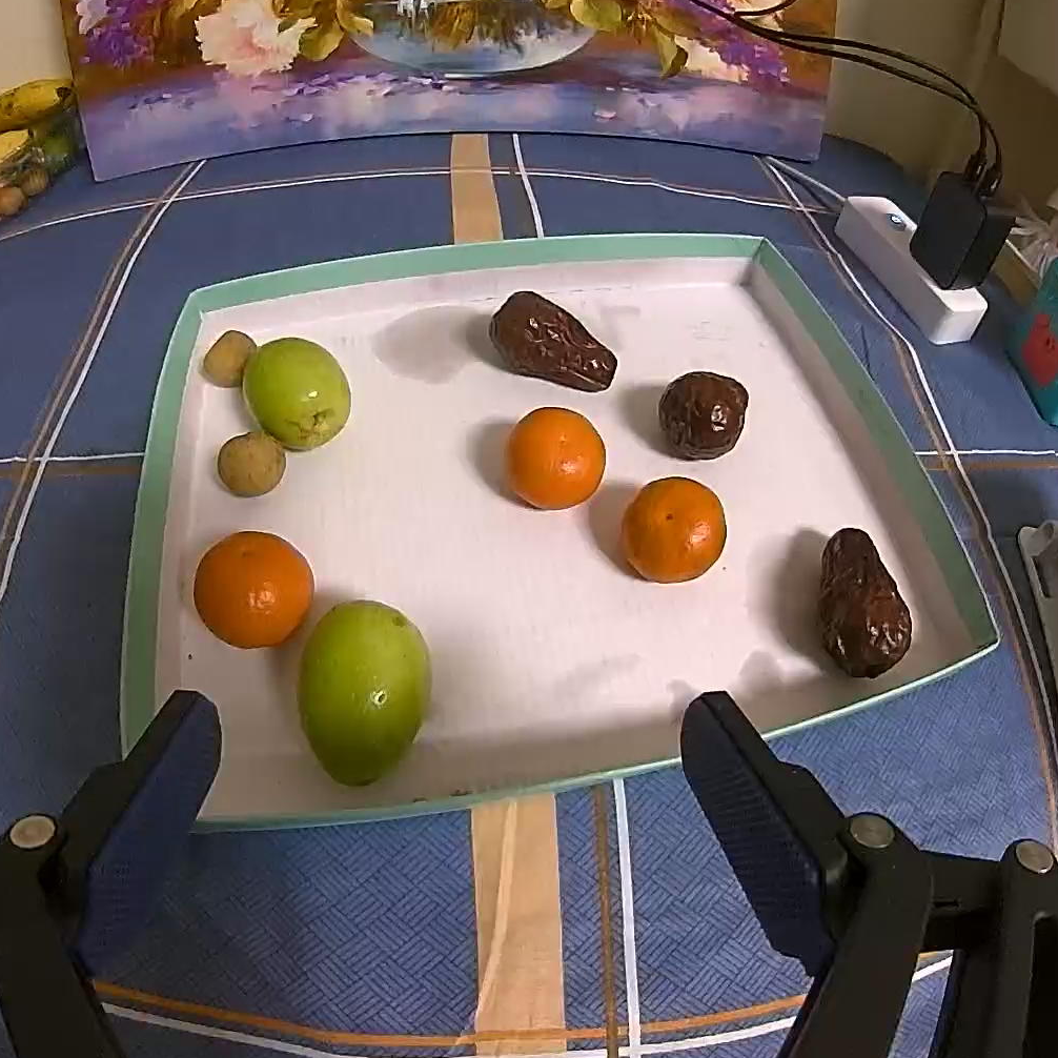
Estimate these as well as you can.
length of the wrinkled dark date at (540, 340) (centimeters): 5.4
the wrinkled dark date at (540, 340) distance from lens (centimeters): 24.2
true width of the green fruit at (364, 676) (centimeters): 3.6
the tray at (568, 667) or the green fruit at (364, 676) in front: green fruit
the green fruit at (364, 676) length estimate (centimeters): 5.1
